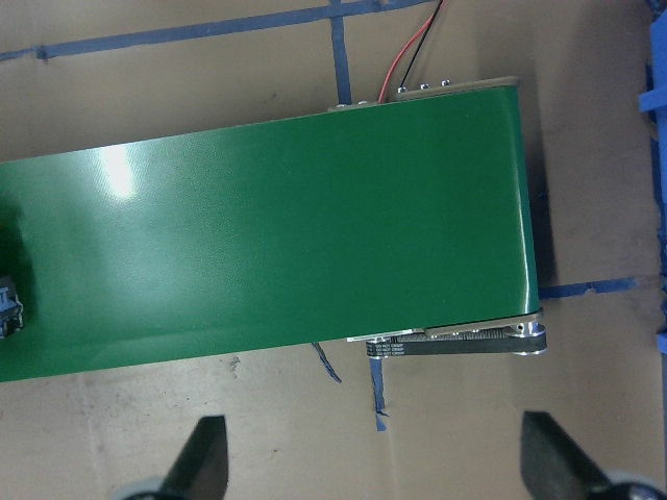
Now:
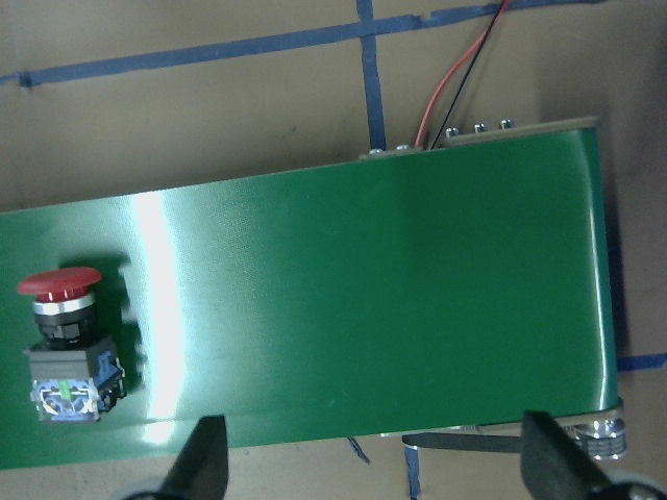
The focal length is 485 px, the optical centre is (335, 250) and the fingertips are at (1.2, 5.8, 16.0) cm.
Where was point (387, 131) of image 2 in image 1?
[353, 96]
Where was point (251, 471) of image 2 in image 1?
[238, 392]
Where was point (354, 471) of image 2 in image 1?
[328, 390]
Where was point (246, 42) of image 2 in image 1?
[234, 21]
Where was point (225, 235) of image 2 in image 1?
[198, 177]
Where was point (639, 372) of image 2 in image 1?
[565, 299]
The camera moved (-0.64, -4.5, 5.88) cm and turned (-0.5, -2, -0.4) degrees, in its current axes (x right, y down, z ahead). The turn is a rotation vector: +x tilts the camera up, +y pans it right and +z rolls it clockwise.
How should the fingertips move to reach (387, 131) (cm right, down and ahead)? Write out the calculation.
Same point in image 1: (353, 96)
Lens distortion: small
With the camera's turn undone = (353, 96) rotated by (0.5, 2, 0.4) degrees = (371, 91)
Parallax in y = 91 - 131 = -40 px
Pixels from centre = 91 - 250 = -159 px
Depth = (focal length × move down - pixels from centre × move ahead) / parallax = (485 × (-4.5) - (-159) × 5.88) / (-40) = (-2182.5 - (-934.92)) / (-40) = -1247.58 / (-40) = 31.2 cm
Right of the camera = (x - centre x) × depth / focal length = (387 - 335) × 31.2 / 485 = 3.3 cm
Down from the camera = (y - centre y) × depth / focal length = (131 - 250) × 31.2 / 485 = -7.7 cm
From the fingertips = (right, down, depth) - fingertips = (3.3, -7.7, 31.2) - (1.2, 5.8, 16.0) = (2.1, -13.5, 15.2) cm
Is that point where the fingertips would close? no
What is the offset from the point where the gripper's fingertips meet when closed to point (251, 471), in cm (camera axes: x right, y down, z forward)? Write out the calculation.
Same point in image 1: (238, 392)
Lens distortion: small
With the camera's turn undone = (238, 392) rotated by (0.5, 2, 0.4) degrees = (255, 386)
Parallax in y = 386 - 471 = -85 px
Pixels from centre = 386 - 250 = 136 px
Depth = (focal length × move down - pixels from centre × move ahead) / parallax = (485 × (-4.5) - 136 × 5.88) / (-85) = (-2182.5 - 799.68) / (-85) = -2982.18 / (-85) = 35.1 cm
Right of the camera = (x - centre x) × depth / focal length = (251 - 335) × 35.1 / 485 = -6.1 cm
Down from the camera = (y - centre y) × depth / focal length = (471 - 250) × 35.1 / 485 = 16.0 cm
From the fingertips = (right, down, depth) - fingertips = (-6.1, 16.0, 35.1) - (1.2, 5.8, 16.0) = (-7.3, 10.2, 19.1) cm
Is that point where the fingertips would close? no
